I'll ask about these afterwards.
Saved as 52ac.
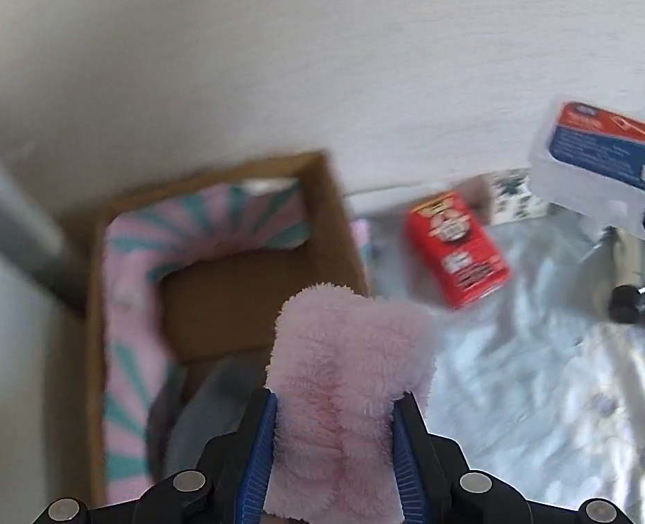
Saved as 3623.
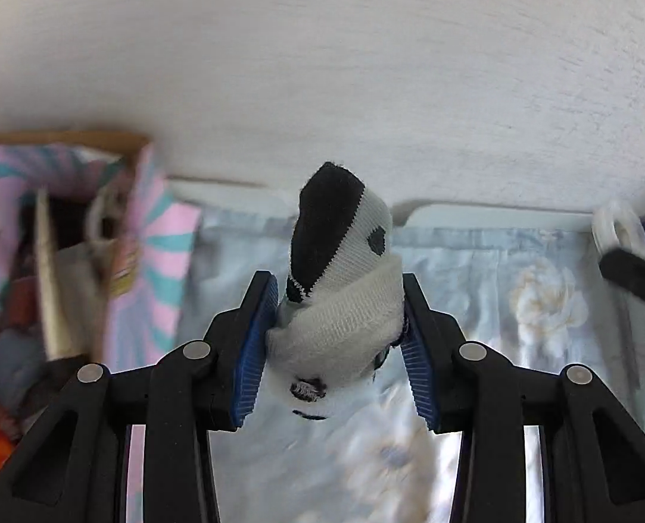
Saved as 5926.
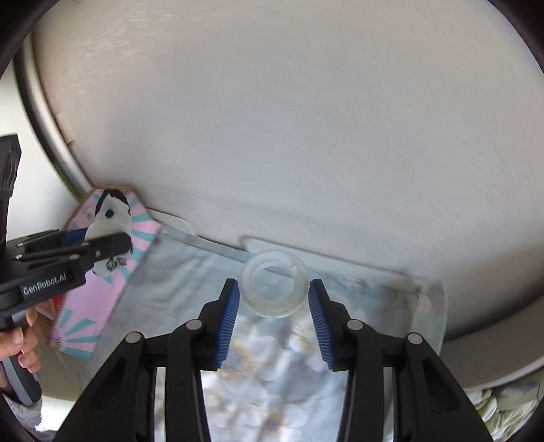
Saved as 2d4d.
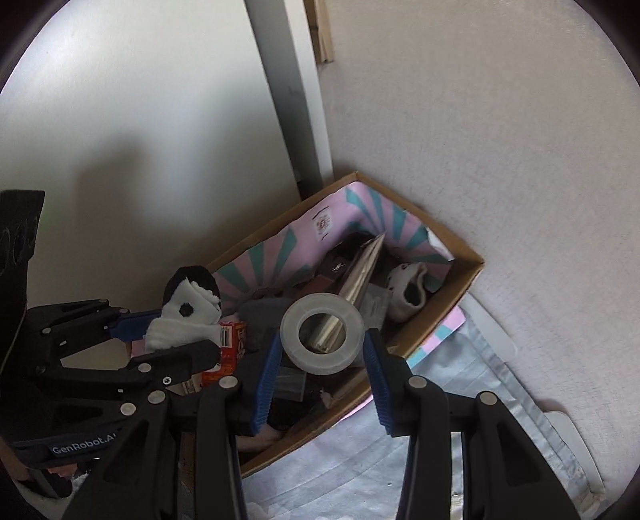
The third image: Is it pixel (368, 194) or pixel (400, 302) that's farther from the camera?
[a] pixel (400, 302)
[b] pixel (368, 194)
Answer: [a] pixel (400, 302)
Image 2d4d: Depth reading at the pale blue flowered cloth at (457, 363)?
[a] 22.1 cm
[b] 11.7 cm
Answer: [a] 22.1 cm
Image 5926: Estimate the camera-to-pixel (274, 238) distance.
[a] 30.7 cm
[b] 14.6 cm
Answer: [a] 30.7 cm
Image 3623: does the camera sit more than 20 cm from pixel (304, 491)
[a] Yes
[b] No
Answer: [a] Yes
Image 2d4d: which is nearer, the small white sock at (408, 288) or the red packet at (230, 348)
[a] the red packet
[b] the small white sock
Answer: [a] the red packet
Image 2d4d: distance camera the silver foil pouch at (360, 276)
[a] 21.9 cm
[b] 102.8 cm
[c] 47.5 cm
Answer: [a] 21.9 cm
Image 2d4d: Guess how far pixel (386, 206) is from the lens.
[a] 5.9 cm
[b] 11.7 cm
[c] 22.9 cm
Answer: [c] 22.9 cm
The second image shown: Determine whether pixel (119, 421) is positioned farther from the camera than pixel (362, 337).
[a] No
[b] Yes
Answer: [a] No
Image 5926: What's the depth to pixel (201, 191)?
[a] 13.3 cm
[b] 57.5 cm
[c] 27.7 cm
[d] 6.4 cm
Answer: [c] 27.7 cm
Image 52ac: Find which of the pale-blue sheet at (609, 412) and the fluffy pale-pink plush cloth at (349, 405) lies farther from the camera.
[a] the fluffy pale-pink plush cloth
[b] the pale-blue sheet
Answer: [b] the pale-blue sheet
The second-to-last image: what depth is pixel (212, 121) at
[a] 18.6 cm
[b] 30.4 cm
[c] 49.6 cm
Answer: [a] 18.6 cm
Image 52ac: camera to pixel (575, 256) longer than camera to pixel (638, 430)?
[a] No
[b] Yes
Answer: [b] Yes
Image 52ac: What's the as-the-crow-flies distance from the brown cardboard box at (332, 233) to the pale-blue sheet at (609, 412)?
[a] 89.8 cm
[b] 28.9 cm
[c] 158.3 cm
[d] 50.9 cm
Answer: [b] 28.9 cm
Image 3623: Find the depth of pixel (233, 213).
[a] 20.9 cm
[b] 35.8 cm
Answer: [b] 35.8 cm
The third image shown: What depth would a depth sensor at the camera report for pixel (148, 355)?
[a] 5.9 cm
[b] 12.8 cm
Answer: [a] 5.9 cm
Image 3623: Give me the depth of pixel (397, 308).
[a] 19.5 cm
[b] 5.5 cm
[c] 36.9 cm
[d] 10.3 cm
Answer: [d] 10.3 cm
